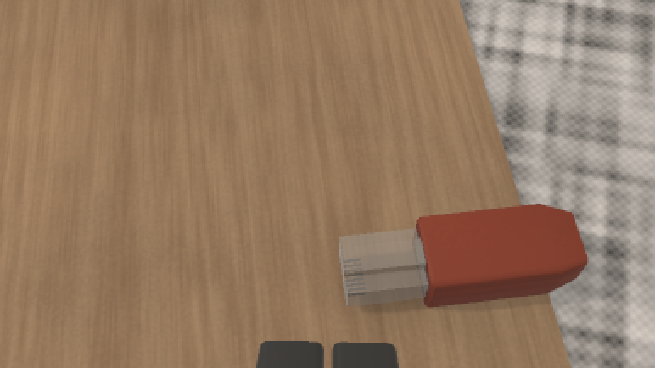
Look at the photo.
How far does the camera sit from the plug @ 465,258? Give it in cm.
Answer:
12.9 cm
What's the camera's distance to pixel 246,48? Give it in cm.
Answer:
17.0 cm
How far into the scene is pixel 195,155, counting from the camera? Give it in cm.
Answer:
15.5 cm
